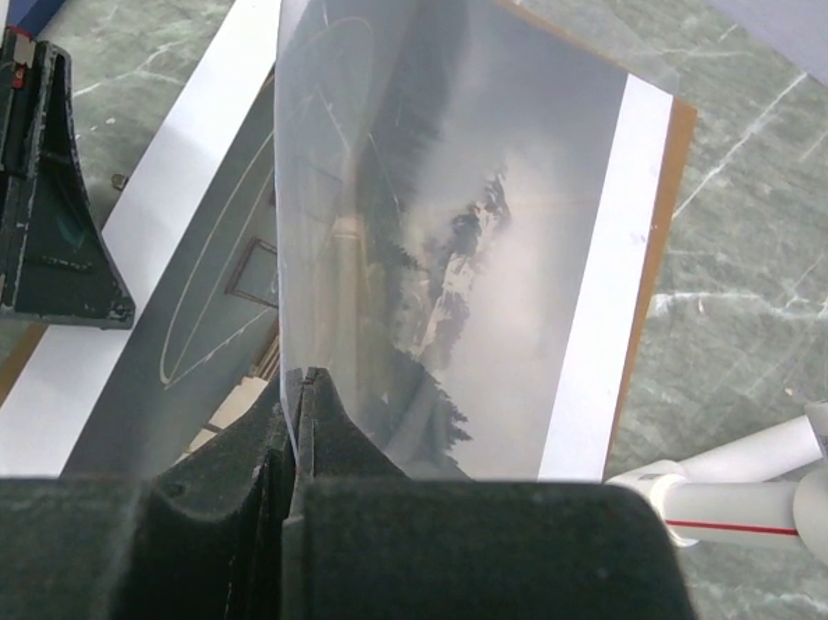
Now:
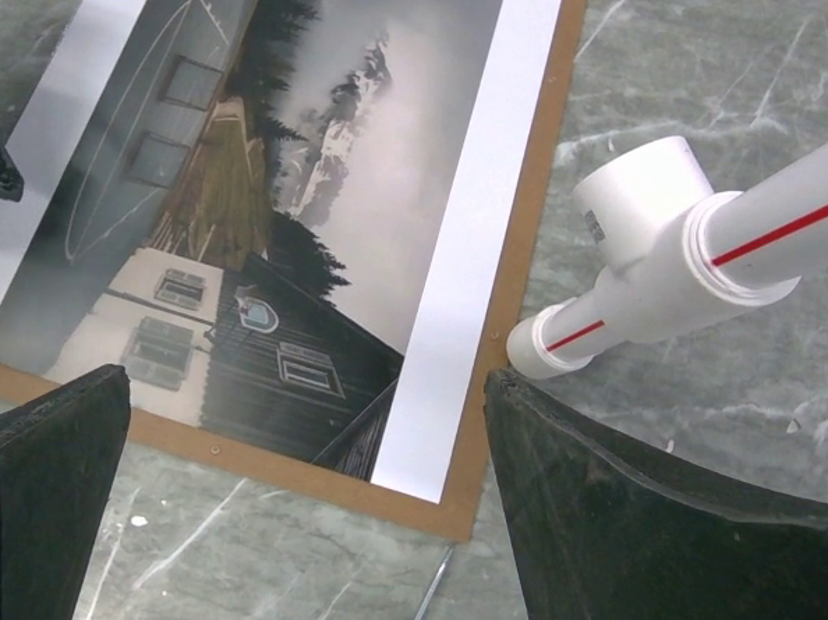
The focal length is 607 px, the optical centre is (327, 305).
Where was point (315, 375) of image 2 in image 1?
hidden
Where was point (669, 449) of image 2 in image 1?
out of view
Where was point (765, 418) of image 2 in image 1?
[817, 612]
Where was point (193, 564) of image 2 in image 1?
out of view
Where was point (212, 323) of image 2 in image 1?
hidden
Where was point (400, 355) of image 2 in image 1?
hidden
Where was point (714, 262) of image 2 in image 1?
out of view
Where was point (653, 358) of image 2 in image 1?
hidden
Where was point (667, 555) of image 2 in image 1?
on the gripper
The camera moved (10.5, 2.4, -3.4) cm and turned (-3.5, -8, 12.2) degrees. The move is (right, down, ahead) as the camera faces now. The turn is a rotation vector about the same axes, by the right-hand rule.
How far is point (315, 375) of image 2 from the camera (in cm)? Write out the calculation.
Same point in image 1: hidden, so can't triangulate
Depth ≈ 33.5 cm
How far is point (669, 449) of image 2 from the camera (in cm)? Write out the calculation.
Same point in image 1: out of view, so can't triangulate
Depth ≈ 33.4 cm
